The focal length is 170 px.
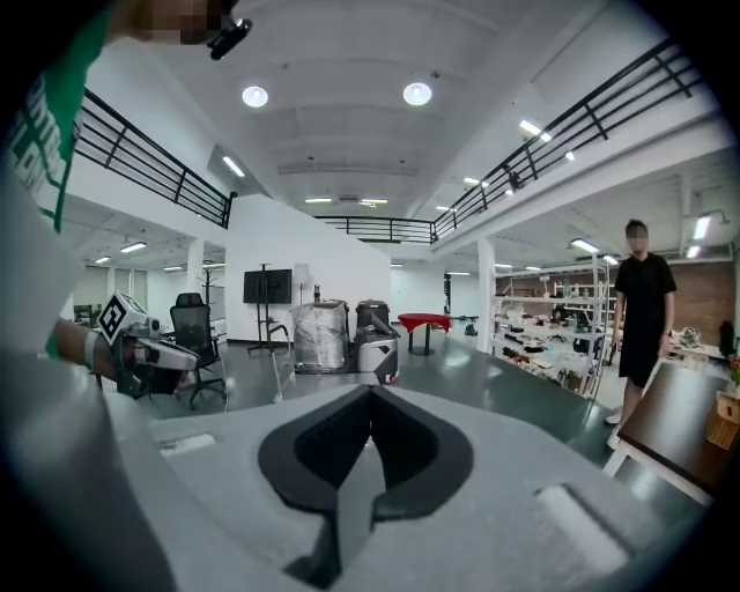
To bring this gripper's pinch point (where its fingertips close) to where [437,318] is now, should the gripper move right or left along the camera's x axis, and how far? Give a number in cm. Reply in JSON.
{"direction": "right", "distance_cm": 127.2}

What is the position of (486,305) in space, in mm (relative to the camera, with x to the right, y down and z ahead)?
(2307, 136, 3124)

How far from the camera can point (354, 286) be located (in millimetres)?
3787

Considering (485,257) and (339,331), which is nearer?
(339,331)

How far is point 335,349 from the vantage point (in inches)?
85.96

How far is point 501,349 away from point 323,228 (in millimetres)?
4619

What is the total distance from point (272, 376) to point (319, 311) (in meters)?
1.27

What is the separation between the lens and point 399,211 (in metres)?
8.28

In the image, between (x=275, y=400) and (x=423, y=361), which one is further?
(x=423, y=361)

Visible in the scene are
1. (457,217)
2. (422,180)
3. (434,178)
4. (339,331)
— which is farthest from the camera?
(422,180)

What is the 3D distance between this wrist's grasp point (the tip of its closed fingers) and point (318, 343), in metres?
2.19

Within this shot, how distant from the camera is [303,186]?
684.1cm

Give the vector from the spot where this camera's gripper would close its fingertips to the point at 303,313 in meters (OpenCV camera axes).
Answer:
(-0.836, 0.136, 2.025)

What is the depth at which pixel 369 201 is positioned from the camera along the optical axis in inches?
298.61

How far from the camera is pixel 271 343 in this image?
1.46m

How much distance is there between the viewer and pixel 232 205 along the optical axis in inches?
137.80

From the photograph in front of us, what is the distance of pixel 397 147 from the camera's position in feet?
15.83

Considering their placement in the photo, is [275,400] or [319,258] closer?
[275,400]

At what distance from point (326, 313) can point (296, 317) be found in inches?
15.43

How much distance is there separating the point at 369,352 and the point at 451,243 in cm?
377.8

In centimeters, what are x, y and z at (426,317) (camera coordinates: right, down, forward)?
(109.1, 36.1, 333.2)

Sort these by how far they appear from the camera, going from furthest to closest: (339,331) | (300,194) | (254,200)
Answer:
(300,194)
(254,200)
(339,331)

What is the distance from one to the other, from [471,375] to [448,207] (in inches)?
325.01

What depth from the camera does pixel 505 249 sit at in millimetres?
4242

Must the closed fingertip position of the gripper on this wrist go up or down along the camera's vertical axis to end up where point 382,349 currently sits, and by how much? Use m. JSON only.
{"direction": "down", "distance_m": 0.596}

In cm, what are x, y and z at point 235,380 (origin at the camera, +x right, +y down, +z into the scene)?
(-188.5, 114.6, 196.2)

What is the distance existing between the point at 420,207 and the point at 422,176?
4.264 ft
